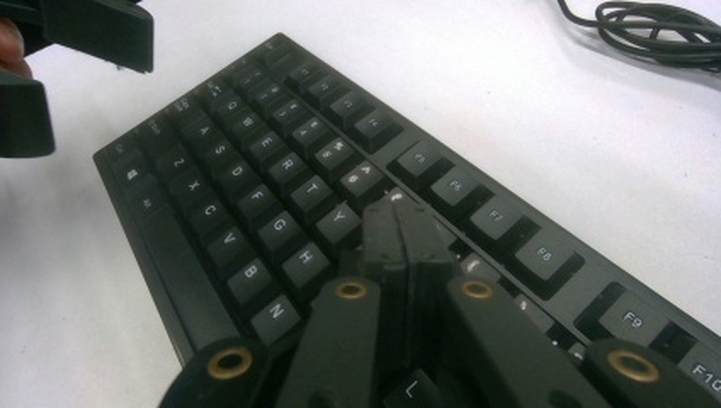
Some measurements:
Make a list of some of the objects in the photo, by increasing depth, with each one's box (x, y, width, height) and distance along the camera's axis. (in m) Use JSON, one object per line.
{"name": "black keyboard", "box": [94, 34, 627, 366], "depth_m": 0.157}
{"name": "black coiled cable", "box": [558, 0, 163, 73], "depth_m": 0.187}

